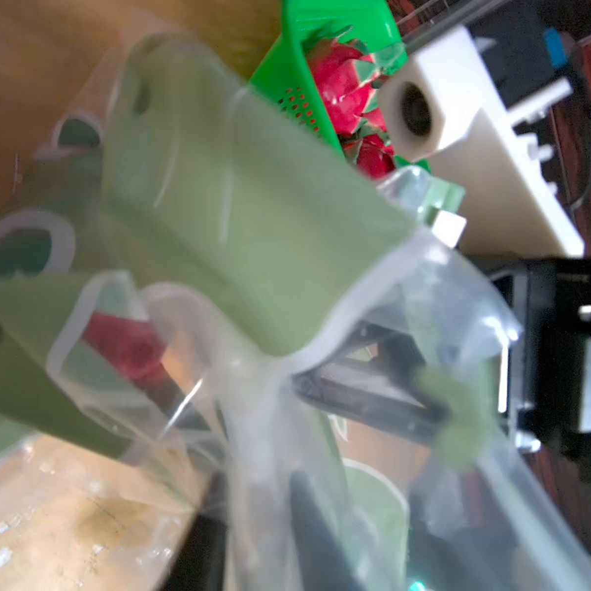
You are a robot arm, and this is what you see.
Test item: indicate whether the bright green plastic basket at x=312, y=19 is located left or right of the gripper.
right
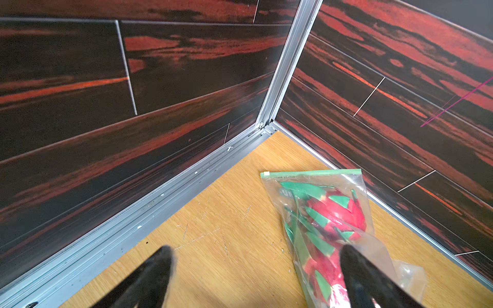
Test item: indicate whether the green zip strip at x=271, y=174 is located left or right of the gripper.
right
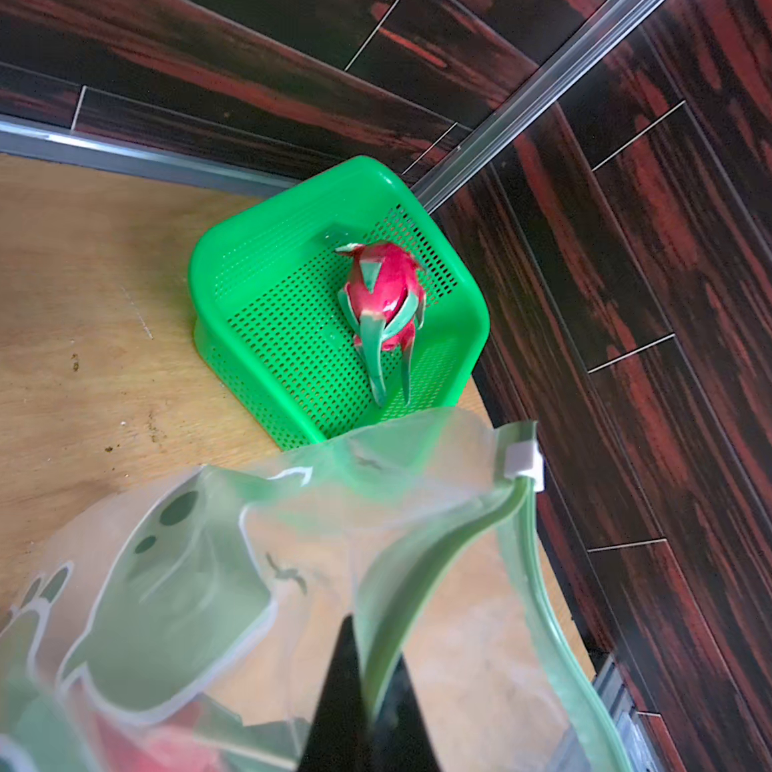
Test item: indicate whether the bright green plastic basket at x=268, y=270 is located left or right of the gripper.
left
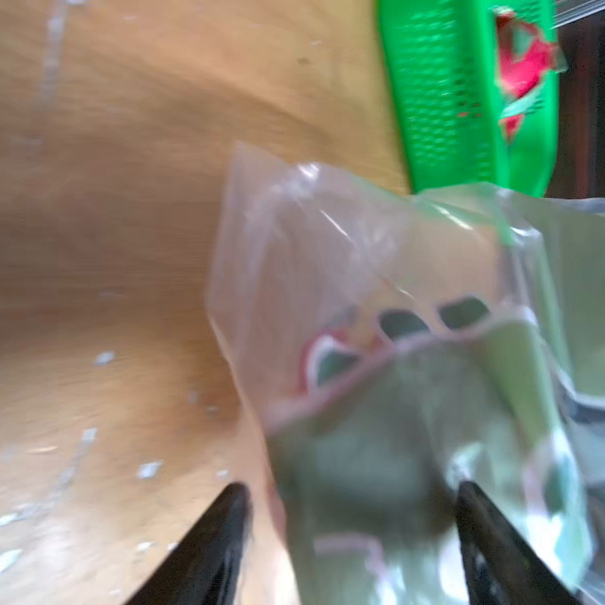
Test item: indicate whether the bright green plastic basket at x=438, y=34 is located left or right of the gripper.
right
